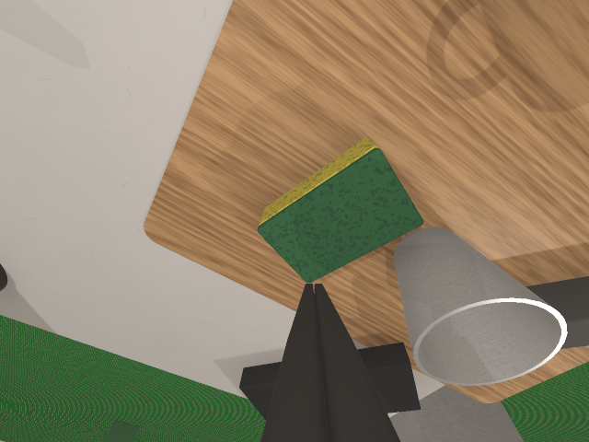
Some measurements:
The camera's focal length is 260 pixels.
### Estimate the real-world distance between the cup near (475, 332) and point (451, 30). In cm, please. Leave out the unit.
21.9

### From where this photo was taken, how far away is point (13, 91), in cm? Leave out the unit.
19.5

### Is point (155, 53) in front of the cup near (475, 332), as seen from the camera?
yep

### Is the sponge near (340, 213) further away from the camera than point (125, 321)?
nope

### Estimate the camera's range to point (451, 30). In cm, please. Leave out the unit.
16.2

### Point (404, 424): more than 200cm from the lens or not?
nope

